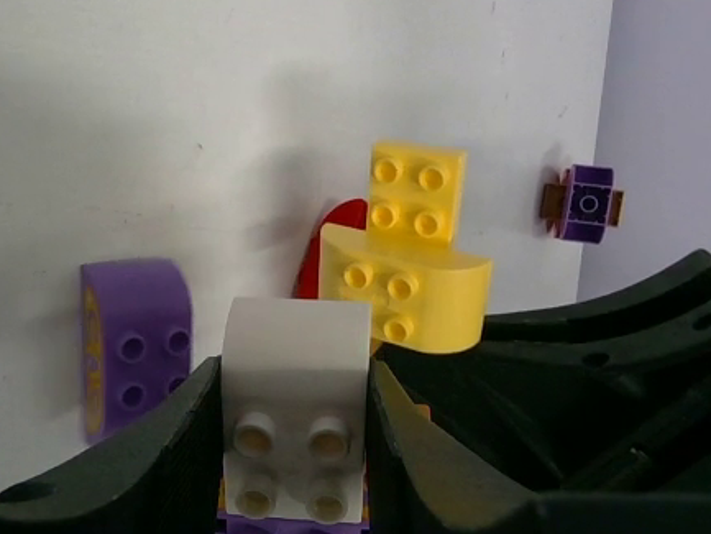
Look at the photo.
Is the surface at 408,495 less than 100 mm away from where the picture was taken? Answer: Yes.
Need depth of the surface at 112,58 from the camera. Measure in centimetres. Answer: 19.8 cm.
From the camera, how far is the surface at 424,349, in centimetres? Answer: 20.8 cm.
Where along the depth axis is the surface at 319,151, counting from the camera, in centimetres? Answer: 29.5 cm.
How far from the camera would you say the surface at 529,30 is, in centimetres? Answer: 48.1 cm.
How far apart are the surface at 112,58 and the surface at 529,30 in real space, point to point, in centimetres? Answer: 36.3 cm.
